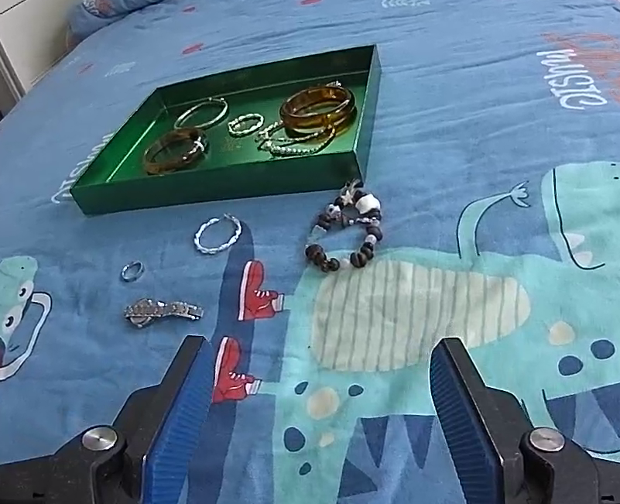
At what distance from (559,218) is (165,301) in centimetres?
28.9

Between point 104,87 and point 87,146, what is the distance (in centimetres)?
26.1

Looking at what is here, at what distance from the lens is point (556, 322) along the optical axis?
0.805 ft

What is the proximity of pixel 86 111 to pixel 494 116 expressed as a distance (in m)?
0.659

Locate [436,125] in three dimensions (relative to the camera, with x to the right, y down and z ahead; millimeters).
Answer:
(114, -113, 410)

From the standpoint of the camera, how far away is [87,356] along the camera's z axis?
33.5cm

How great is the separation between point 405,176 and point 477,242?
0.312 feet

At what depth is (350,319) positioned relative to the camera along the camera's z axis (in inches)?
11.56

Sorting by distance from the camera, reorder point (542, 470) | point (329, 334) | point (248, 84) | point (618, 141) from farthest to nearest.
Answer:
point (248, 84) → point (618, 141) → point (329, 334) → point (542, 470)

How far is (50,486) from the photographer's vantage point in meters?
0.064

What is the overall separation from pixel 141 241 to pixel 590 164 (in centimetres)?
38.0

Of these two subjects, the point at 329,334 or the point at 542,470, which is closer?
the point at 542,470

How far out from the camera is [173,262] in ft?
1.229

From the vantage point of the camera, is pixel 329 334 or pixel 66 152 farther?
pixel 66 152

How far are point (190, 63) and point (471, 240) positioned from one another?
0.613 meters

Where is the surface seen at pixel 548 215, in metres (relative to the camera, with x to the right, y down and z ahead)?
(0.161, -0.023, 0.294)

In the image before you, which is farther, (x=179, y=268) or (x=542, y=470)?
(x=179, y=268)

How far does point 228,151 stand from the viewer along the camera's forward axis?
47.1 centimetres

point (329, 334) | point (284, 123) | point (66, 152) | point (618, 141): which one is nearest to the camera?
point (329, 334)

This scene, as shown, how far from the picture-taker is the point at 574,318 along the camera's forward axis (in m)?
0.242

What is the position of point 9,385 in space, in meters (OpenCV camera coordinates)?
(-0.258, 0.118, 0.341)

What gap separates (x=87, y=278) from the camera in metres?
0.398

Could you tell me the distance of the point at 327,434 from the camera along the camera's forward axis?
0.805ft
